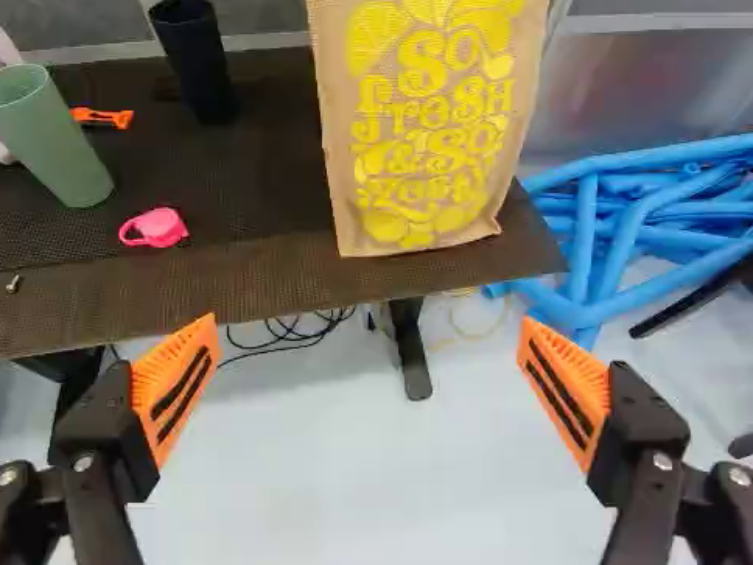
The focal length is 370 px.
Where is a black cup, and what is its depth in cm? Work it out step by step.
Position in the image: (204, 83)
Edge pixels: (173, 69), (223, 52)
Span in the image = √((223 − 173)² + (69 − 52)²) = 53 px
Real span ≈ 7.7 cm
Distance from the camera = focal length × real span / span in the image = 370 × 7.7 / 53 = 53.8 cm
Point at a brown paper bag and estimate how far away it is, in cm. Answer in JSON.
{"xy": [428, 2], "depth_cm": 28.5}
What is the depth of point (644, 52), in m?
1.016
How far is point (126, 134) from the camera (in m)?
0.609
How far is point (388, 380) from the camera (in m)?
1.013
